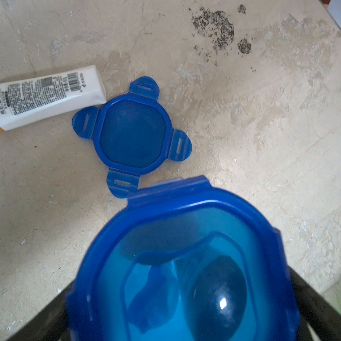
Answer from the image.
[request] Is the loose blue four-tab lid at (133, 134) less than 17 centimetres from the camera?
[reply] No.
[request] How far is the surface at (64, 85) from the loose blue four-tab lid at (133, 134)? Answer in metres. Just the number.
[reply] 0.077
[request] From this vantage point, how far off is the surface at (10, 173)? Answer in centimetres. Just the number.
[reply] 21.3
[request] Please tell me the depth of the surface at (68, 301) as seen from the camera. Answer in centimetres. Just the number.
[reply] 6.6
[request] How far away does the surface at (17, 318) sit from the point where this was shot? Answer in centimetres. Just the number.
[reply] 20.3
